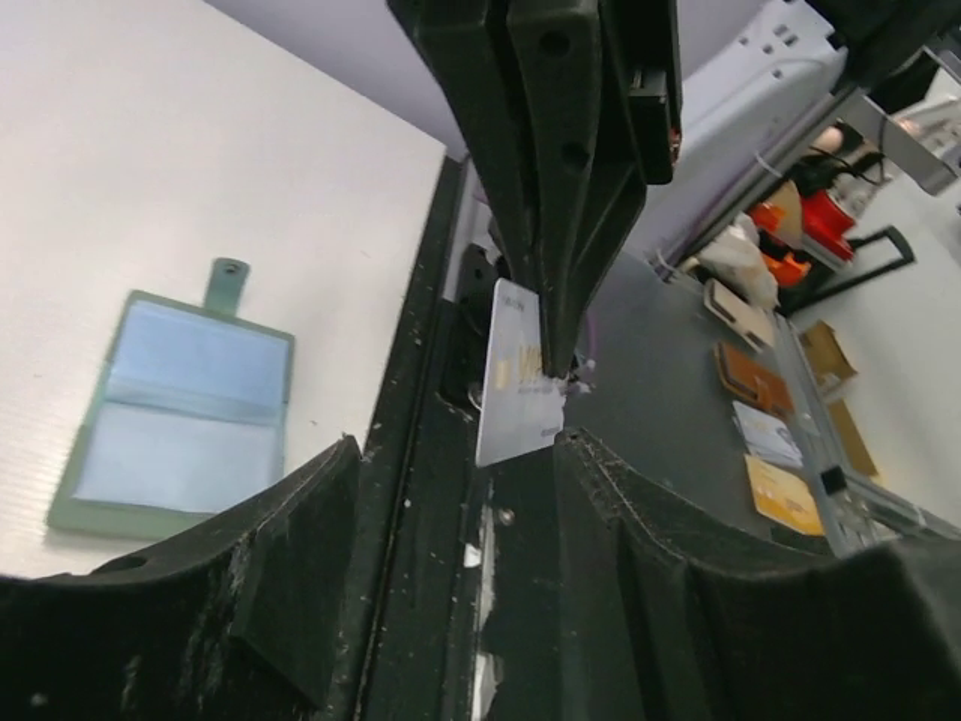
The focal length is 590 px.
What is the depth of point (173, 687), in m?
0.041
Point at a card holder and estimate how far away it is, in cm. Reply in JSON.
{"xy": [173, 406], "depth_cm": 32.9}
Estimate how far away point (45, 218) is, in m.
0.364
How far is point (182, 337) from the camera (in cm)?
35.8
